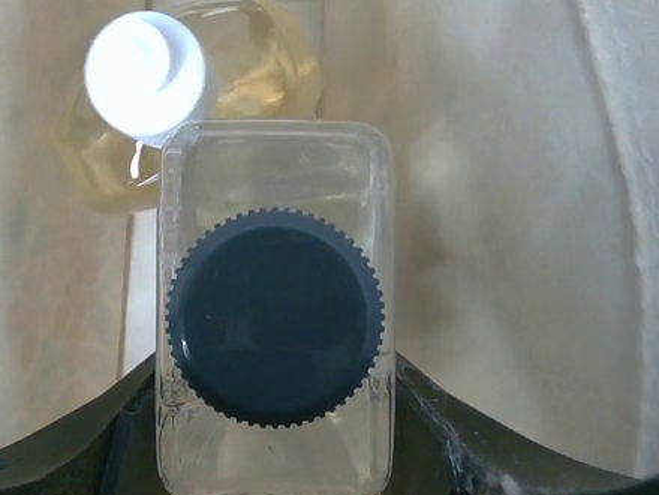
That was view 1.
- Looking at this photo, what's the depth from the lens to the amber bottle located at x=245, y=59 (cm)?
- 16.6cm.
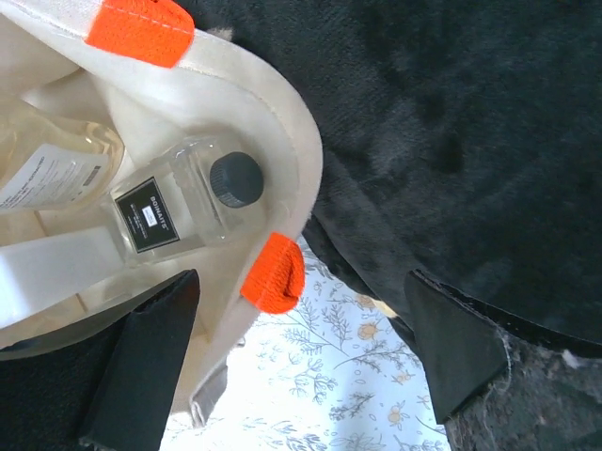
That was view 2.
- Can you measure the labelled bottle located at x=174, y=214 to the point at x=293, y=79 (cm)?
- 13.4cm.
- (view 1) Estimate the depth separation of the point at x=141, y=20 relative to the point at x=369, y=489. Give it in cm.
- 3.4cm.
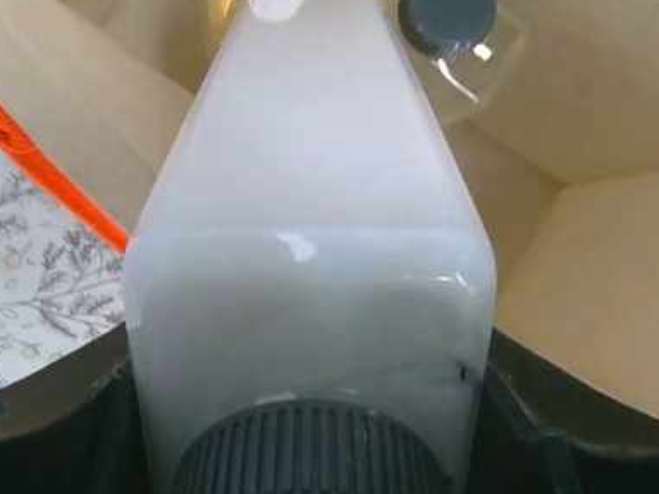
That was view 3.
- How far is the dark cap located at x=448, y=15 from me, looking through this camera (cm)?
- 24.2cm.
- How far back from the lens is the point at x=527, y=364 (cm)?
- 9.6cm.
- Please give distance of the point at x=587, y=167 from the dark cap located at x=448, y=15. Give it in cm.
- 18.7cm.
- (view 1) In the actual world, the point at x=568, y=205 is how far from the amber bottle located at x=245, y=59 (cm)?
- 9.7cm.
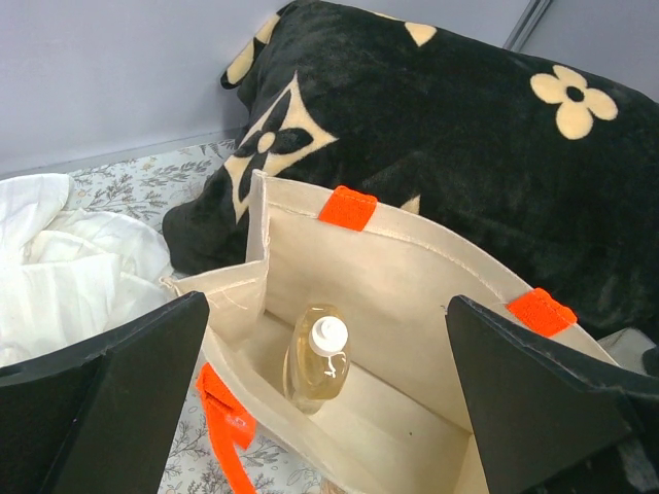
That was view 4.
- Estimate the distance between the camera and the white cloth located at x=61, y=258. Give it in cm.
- 46.5cm.
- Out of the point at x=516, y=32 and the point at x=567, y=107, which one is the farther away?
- The point at x=516, y=32.
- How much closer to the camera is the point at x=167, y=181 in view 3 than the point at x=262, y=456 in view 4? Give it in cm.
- 34.5cm.
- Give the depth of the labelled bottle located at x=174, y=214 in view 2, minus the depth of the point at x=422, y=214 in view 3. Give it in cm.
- 17.7cm.
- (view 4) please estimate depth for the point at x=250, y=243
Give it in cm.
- 32.2cm.
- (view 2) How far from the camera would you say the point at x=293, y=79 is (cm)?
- 18.3cm.
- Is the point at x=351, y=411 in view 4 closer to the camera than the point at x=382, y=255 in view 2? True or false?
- False.
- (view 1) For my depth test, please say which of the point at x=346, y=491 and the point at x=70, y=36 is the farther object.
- The point at x=70, y=36.
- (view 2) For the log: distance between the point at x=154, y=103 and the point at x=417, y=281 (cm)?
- 18.8cm.
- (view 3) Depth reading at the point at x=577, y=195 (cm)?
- 40.6cm.
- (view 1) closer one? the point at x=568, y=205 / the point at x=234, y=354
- The point at x=234, y=354.
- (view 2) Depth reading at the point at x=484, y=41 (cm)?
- 14.3cm.
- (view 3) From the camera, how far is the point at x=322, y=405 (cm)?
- 8.2cm.
